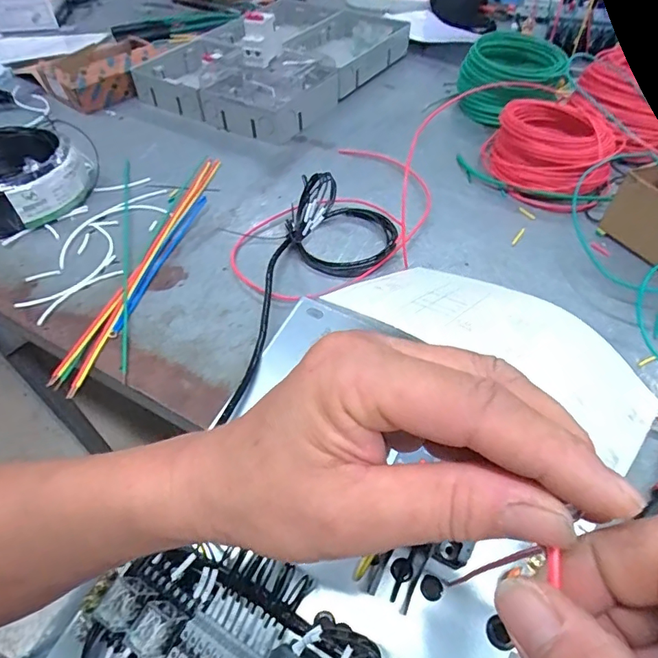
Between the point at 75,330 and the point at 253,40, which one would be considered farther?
the point at 253,40

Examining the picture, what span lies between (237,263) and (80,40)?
0.889m

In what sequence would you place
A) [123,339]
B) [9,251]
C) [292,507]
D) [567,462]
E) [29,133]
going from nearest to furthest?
[567,462] < [292,507] < [123,339] < [9,251] < [29,133]

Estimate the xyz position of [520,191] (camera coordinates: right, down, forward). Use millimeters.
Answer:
(290, -209, 720)

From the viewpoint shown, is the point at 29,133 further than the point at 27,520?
Yes

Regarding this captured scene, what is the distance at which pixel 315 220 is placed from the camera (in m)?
0.563

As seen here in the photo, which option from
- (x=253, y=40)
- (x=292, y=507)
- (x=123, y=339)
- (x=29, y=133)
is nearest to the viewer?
(x=292, y=507)

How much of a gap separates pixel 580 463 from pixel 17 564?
233 millimetres

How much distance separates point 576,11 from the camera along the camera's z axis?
1.044 meters

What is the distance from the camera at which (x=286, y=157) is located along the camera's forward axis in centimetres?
80.0

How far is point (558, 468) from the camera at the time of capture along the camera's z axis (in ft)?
0.427

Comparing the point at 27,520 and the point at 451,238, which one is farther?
the point at 451,238

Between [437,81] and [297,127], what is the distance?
34.7 cm

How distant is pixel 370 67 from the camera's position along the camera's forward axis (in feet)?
3.210

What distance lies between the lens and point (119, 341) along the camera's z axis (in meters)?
0.534

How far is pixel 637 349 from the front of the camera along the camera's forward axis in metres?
0.534

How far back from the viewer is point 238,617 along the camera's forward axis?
13.55 inches

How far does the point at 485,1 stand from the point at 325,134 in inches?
35.93

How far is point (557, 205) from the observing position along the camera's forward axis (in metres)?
0.694

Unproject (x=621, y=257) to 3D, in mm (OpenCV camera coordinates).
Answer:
(388, -94, 628)

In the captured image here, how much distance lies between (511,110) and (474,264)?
0.311 meters

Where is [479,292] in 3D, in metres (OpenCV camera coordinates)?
(0.153, -0.037, 0.482)

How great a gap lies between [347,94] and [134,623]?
3.003 feet
